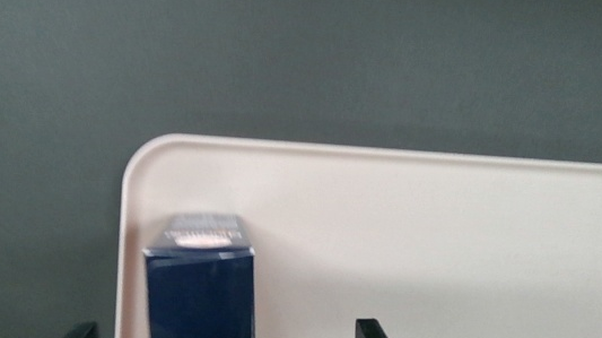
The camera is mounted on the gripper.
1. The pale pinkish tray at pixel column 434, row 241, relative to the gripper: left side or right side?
Right
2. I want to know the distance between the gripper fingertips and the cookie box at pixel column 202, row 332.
1.5 cm
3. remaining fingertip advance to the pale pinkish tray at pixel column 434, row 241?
14.6 cm
